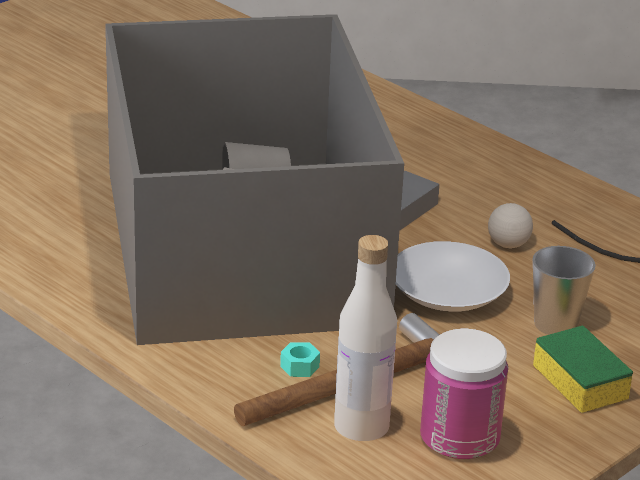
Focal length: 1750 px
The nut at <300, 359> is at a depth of 1.96 m.
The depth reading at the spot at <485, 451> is 1.85 m.
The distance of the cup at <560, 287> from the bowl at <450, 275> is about 0.18 m.
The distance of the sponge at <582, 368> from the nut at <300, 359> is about 0.31 m.
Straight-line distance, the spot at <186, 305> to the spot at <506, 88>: 2.71 m.
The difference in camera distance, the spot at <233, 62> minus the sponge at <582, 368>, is 0.34 m.
